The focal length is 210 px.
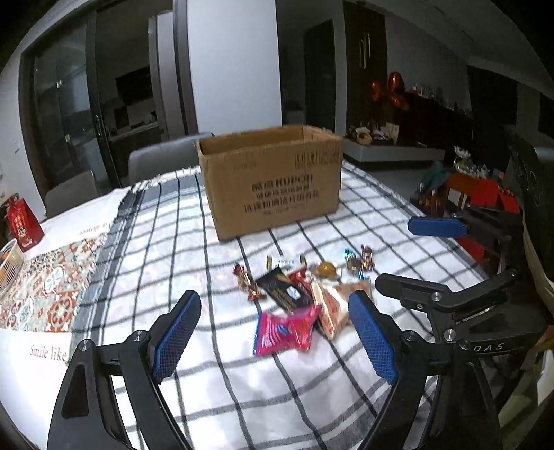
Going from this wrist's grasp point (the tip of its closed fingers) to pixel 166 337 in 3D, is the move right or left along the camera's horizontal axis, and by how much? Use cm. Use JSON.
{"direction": "left", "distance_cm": 4.4}

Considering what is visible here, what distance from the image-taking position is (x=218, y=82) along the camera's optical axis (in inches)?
42.92

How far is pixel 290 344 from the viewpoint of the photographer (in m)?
0.21

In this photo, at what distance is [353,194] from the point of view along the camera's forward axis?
47.4 centimetres

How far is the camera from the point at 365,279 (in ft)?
0.86

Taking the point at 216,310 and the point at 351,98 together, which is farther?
the point at 351,98

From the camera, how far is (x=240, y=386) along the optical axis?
176 mm

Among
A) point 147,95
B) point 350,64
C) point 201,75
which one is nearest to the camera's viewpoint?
point 201,75

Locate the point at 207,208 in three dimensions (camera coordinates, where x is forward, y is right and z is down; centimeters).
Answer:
(45.7, -14.8, -6.1)

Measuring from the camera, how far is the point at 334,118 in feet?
8.17

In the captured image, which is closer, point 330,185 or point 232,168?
point 232,168

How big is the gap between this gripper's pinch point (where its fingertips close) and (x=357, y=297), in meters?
0.05

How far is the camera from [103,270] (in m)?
0.31

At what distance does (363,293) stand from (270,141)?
391 millimetres

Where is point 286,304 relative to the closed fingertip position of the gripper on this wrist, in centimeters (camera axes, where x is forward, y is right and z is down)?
(11.9, 1.4, 4.9)

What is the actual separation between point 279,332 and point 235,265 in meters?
0.12

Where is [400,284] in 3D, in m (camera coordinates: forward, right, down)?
(0.117, 0.081, 0.031)

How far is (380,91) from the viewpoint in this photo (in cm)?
193.3

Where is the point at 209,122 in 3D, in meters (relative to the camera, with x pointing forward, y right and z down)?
(1.239, -0.438, -0.762)

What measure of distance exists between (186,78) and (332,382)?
155.6cm

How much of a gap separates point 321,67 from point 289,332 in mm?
3344

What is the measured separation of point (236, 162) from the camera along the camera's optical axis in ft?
0.92

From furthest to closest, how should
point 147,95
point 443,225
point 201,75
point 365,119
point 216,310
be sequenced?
point 147,95 > point 365,119 > point 201,75 > point 216,310 > point 443,225

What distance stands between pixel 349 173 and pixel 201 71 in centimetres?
118.7

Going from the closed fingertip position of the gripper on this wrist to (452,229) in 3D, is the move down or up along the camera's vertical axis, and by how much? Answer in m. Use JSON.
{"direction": "up", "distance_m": 0.040}

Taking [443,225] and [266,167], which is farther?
[266,167]

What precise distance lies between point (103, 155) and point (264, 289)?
1.69m
